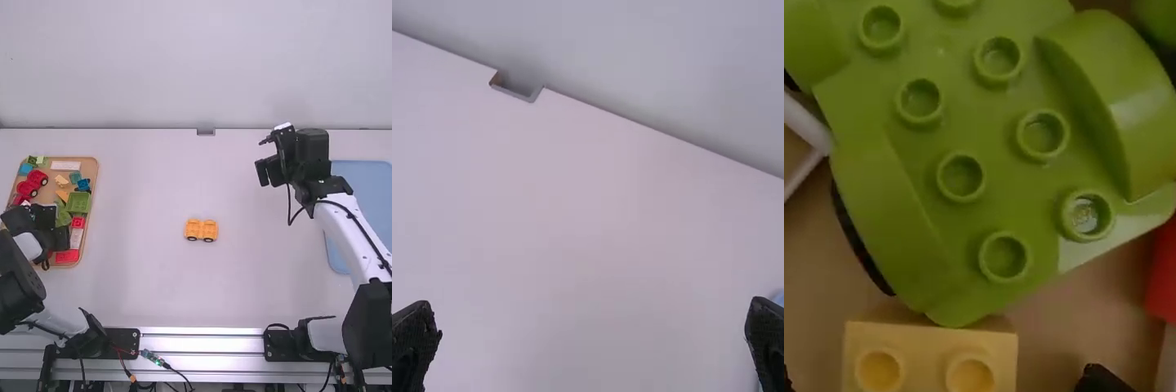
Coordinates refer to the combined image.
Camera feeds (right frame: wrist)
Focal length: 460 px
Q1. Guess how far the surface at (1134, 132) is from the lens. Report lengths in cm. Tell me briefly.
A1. The surface at (1134, 132) is at a depth of 8.2 cm.

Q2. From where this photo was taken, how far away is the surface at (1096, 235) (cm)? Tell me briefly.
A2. From the lens, the surface at (1096, 235) is about 8.6 cm away.

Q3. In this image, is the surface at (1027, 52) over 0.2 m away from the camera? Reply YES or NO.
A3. NO

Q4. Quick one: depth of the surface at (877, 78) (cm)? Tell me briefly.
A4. Looking through the camera, the surface at (877, 78) is about 9.0 cm away.

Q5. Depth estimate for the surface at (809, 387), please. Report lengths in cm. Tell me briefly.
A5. The z-distance from the camera to the surface at (809, 387) is 10.1 cm.

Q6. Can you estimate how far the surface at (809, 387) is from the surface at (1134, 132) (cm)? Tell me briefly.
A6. The surface at (809, 387) lies at a distance from the surface at (1134, 132) of about 8.8 cm.

